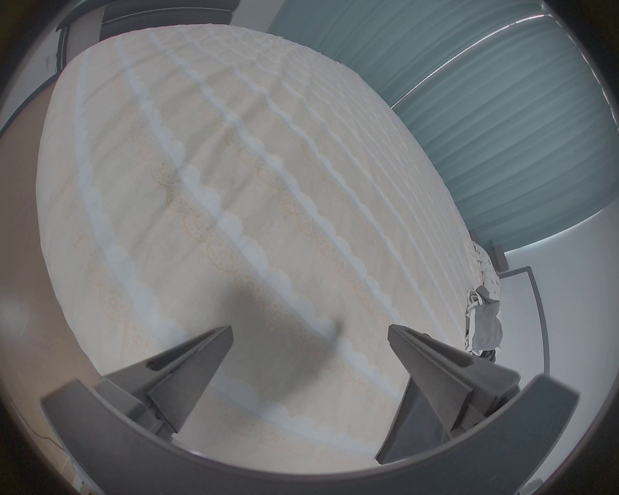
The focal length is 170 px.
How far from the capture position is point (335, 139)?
23.9cm

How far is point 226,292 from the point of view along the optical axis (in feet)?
0.34

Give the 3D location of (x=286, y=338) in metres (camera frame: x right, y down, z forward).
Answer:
(-0.017, 0.068, 0.115)

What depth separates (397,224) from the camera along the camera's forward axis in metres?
0.26

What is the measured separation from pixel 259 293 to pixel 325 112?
321mm

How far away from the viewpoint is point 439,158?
41.87 inches

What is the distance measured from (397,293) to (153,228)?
263 millimetres

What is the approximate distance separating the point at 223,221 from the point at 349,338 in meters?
0.15

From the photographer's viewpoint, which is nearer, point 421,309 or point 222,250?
point 222,250

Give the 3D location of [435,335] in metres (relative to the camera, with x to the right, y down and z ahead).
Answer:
(0.233, 0.161, 0.239)

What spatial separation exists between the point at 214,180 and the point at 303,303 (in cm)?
12.4

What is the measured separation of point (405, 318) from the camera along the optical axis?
0.658 feet

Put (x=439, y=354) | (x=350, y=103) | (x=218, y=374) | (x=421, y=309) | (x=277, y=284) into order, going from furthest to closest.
1. (x=350, y=103)
2. (x=421, y=309)
3. (x=277, y=284)
4. (x=218, y=374)
5. (x=439, y=354)

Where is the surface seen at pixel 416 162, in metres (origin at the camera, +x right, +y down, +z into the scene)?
(0.427, -0.336, 0.545)

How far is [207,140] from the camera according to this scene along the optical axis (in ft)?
0.41

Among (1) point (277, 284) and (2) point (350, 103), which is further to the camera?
(2) point (350, 103)

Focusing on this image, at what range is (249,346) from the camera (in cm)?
9.9

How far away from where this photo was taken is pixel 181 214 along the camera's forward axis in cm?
10.0

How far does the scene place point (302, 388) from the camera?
0.349ft

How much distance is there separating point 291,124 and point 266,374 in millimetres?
272

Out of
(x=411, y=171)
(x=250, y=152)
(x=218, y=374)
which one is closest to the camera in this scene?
(x=218, y=374)

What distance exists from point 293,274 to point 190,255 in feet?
0.26

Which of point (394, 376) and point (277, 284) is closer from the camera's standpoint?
point (277, 284)
